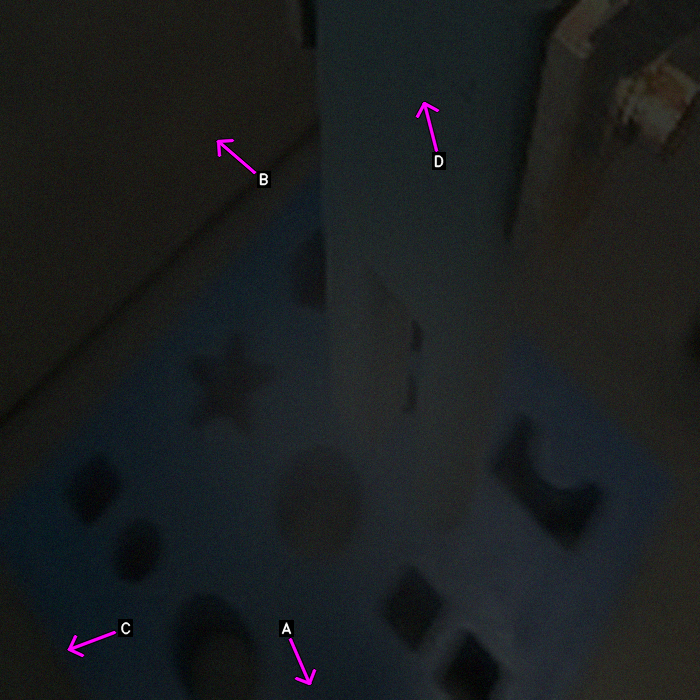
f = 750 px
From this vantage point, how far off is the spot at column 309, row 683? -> 0.335 metres
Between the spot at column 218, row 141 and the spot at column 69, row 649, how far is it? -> 0.239 metres
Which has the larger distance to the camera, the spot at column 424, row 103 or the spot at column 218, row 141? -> The spot at column 218, row 141
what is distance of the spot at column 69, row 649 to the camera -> 0.342 metres
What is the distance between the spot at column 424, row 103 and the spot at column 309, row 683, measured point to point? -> 0.244 metres
